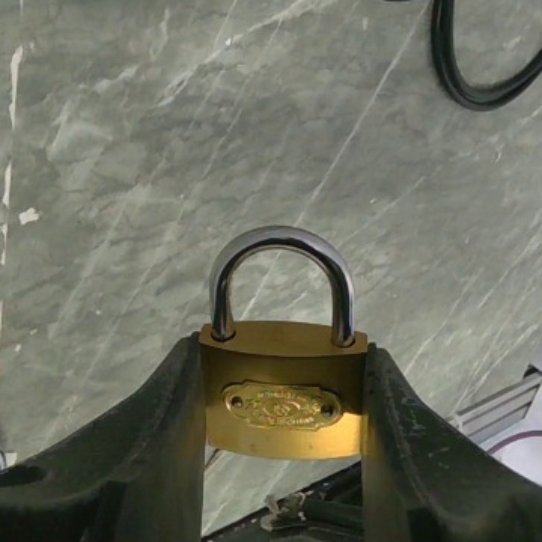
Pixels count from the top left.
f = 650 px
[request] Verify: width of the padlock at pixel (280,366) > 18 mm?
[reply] yep
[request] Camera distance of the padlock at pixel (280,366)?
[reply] 14 cm
